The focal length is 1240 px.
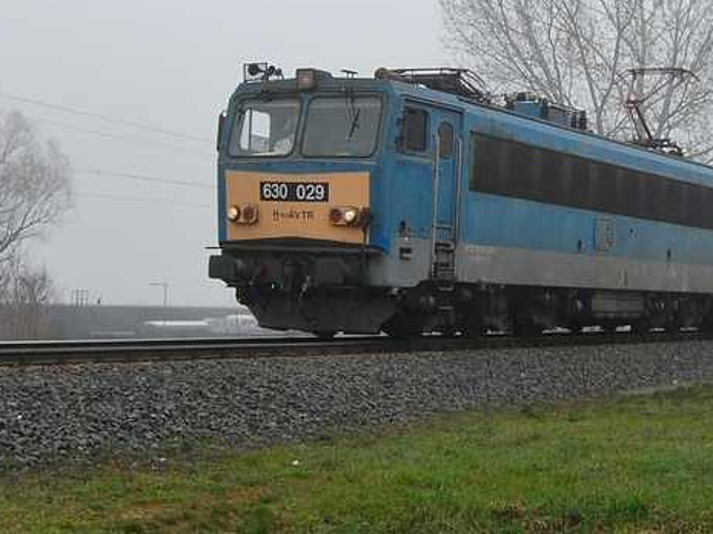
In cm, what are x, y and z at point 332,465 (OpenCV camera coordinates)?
(-17, 161, 1032)

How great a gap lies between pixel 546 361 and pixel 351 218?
3.33m

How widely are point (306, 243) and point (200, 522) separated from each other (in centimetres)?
808

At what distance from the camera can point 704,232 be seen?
23962mm

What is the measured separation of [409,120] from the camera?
630 inches

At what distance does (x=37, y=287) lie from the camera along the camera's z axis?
4399cm

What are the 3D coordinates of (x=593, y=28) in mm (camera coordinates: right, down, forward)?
(6643, -6686, 33815)

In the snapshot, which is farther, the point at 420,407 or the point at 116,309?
the point at 116,309

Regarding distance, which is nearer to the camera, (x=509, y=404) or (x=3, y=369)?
(x=3, y=369)

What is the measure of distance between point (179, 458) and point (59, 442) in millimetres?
943

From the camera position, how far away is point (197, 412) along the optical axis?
1153 cm

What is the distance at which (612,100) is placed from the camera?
3389 centimetres

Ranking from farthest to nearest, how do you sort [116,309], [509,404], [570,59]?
1. [116,309]
2. [570,59]
3. [509,404]

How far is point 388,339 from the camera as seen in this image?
17.2m

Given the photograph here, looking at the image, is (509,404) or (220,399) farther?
(509,404)

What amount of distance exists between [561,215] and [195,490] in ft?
36.2

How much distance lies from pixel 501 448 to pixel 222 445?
7.95 ft

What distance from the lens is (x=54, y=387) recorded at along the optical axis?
11087 millimetres

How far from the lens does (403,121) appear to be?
627 inches

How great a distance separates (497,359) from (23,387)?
6.77 metres

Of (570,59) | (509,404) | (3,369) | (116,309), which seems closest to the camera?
(3,369)

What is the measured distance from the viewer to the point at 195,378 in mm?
12289

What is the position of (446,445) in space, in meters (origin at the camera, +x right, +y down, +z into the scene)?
(0.82, 1.59, 11.19)
